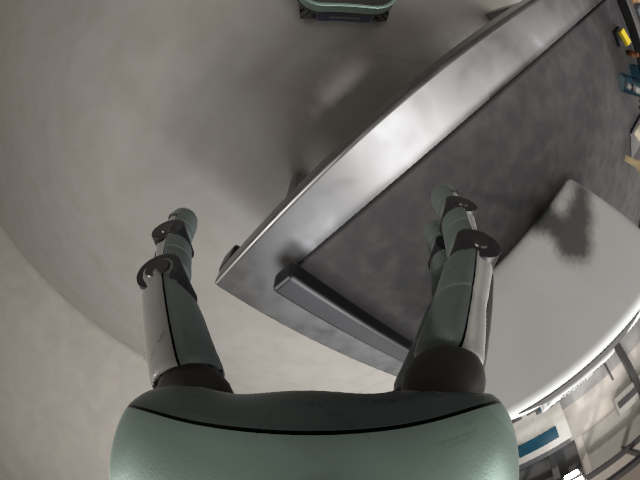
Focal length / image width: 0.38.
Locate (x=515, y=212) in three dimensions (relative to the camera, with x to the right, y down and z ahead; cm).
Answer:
(43.9, -6.2, 41.5)

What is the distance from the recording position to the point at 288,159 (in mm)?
1236

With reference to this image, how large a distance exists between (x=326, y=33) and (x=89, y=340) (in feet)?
14.190

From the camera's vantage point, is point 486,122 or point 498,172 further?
point 498,172

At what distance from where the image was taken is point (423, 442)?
23 millimetres

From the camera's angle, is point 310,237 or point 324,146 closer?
point 310,237

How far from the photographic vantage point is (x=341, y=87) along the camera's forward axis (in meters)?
1.025

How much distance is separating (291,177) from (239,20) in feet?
3.042

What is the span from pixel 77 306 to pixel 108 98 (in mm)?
3101

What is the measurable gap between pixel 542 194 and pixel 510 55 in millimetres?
320

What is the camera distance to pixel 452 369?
0.036 m

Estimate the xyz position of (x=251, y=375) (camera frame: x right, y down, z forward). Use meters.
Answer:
(-0.881, 1.742, 2.678)

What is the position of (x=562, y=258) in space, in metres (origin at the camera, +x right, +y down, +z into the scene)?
(0.513, 0.039, 0.324)

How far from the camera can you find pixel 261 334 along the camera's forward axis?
2.116 meters

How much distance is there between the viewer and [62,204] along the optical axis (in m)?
1.276

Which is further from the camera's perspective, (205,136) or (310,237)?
(205,136)

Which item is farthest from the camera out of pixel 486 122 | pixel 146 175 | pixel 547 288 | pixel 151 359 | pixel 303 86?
pixel 146 175

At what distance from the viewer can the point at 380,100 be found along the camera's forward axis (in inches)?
41.63

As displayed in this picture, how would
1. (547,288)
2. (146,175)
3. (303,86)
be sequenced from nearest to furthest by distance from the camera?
(547,288) < (303,86) < (146,175)

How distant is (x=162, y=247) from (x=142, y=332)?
3.238 m

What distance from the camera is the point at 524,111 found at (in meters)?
0.293

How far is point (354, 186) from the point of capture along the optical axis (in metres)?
0.407

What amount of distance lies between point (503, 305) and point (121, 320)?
346.9 cm
